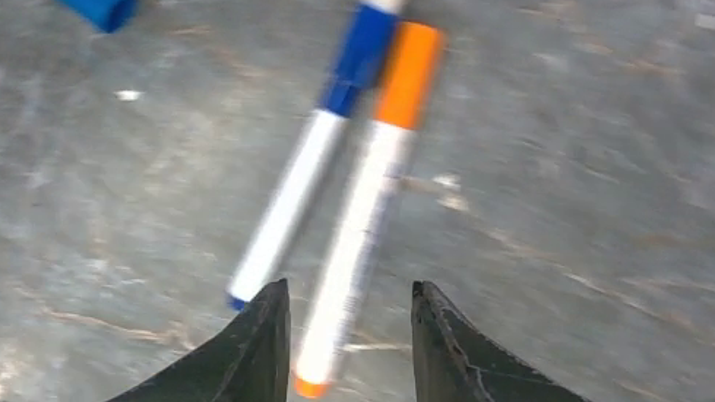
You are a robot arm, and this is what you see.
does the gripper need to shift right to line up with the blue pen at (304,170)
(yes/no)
no
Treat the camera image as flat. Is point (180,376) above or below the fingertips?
below
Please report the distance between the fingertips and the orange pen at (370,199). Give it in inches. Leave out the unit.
2.2
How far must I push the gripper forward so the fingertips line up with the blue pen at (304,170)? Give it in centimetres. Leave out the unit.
5.7
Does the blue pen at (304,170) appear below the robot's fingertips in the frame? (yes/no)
no
